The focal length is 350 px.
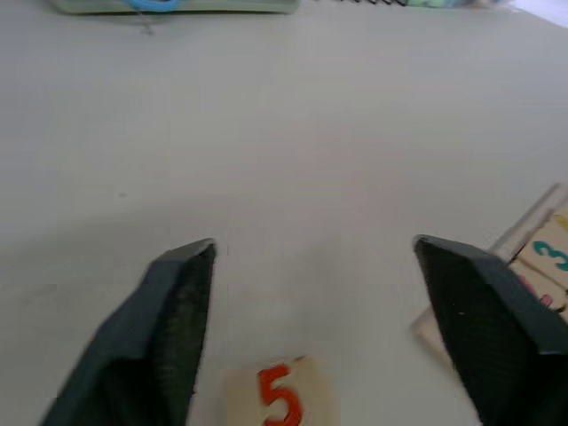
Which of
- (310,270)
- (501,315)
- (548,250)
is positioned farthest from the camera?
(548,250)

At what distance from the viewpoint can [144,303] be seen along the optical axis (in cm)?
6.4

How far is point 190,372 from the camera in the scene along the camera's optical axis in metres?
0.074

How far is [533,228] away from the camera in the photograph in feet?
0.684

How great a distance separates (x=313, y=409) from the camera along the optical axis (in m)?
0.120

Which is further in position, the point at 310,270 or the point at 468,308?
the point at 310,270

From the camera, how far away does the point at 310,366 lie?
0.130 metres

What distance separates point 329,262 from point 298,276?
0.061 ft

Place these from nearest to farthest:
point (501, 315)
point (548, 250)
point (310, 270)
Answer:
point (501, 315) → point (310, 270) → point (548, 250)

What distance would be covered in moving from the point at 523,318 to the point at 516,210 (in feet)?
0.643

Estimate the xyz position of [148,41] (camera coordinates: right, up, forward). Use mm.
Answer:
(-119, 150, 302)

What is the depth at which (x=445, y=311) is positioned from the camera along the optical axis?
85 millimetres

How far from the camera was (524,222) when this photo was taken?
0.700 ft

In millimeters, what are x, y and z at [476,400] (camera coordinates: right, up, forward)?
(40, -39, 71)

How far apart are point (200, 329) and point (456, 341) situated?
0.059 m

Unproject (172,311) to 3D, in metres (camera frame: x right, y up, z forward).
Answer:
(-0.021, -0.018, 0.065)

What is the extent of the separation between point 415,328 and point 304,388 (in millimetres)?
58

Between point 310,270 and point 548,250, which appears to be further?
point 548,250

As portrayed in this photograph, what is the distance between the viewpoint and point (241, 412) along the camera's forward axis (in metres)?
0.117

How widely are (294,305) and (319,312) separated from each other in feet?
0.038

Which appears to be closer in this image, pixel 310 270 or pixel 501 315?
pixel 501 315

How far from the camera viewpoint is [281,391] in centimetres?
12.3
